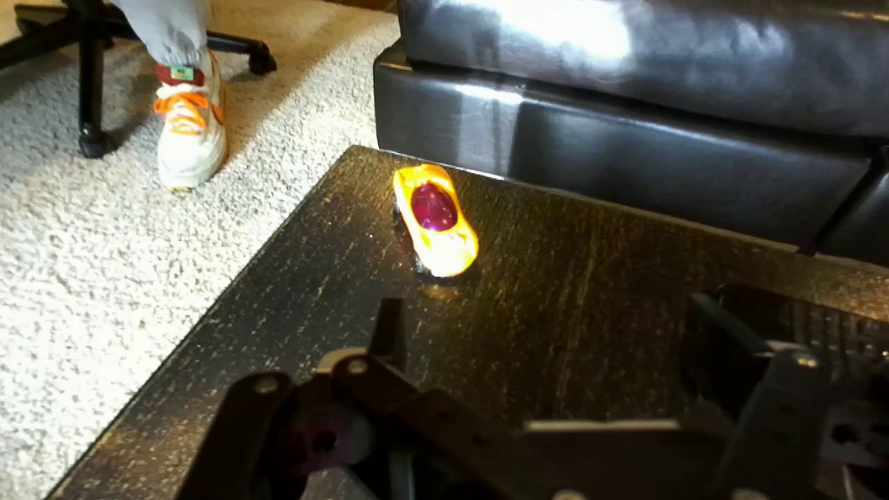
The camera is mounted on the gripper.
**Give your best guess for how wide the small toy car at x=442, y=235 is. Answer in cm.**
2.8 centimetres

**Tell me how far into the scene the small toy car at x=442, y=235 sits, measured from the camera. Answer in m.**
0.245 metres

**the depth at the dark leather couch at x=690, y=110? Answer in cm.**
59.4 centimetres

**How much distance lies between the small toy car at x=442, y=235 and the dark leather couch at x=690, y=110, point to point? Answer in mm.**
477 millimetres

